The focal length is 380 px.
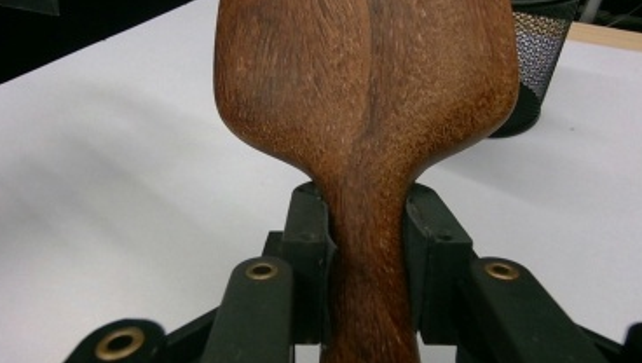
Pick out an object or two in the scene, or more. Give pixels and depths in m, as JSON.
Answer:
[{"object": "wooden handle", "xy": [370, 267], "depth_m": 0.079}]

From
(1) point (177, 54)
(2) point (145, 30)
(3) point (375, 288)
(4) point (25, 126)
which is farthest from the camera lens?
(2) point (145, 30)

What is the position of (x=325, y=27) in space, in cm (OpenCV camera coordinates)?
(0.1, -3.2, 7.9)

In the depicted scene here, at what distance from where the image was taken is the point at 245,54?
3.19 inches

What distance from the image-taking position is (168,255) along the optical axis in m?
0.231

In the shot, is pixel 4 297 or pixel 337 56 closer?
pixel 337 56

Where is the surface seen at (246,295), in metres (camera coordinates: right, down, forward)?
(-0.012, 0.018, 0.061)

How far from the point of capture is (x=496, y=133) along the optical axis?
0.272m

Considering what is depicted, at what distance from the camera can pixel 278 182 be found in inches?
10.47

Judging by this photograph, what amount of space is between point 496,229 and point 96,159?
0.298m

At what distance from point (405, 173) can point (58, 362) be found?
8.13 inches

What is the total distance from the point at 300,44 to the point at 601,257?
207 millimetres

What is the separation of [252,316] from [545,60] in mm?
259

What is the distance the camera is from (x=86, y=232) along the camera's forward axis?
0.250m

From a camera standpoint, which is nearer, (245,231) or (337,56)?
(337,56)

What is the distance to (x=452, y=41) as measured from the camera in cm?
7.9

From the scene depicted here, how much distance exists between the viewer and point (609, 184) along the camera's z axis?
0.232 m

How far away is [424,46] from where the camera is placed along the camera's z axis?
8.0 centimetres
